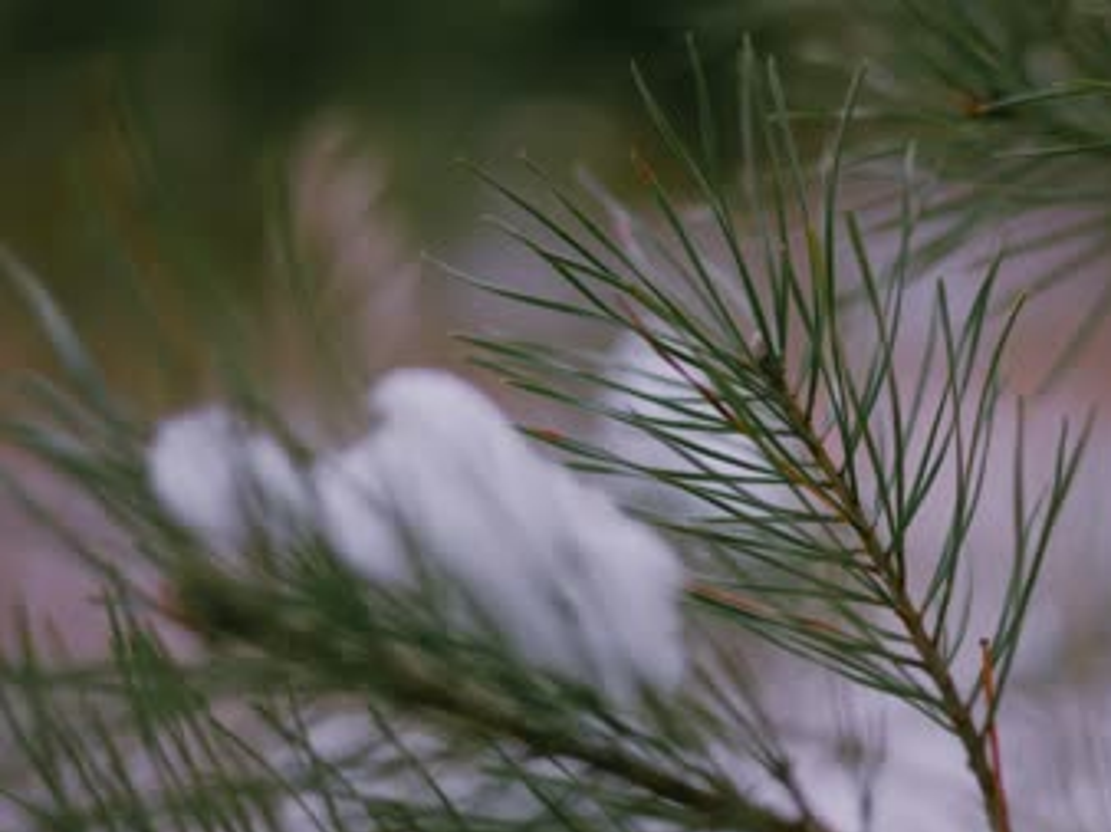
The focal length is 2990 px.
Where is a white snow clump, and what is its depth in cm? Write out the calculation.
Position in the image: (451, 527)
Endpoints: (169, 422), (682, 626)
Span in pixels = sqrt((682 - 169)**2 + (626 - 422)**2) = 552 px
Actual span ~ 10.0 cm
Distance = focal length * actual span / span in pixels = 2990 * 10.0 / 552 = 54.2 cm
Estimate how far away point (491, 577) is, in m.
0.543
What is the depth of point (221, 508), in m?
0.508
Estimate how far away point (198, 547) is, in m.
0.504
